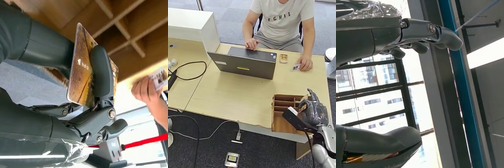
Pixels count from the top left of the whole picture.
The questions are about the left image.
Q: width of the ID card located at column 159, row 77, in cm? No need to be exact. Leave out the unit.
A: 5
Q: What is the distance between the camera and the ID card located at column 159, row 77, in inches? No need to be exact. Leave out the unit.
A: 18
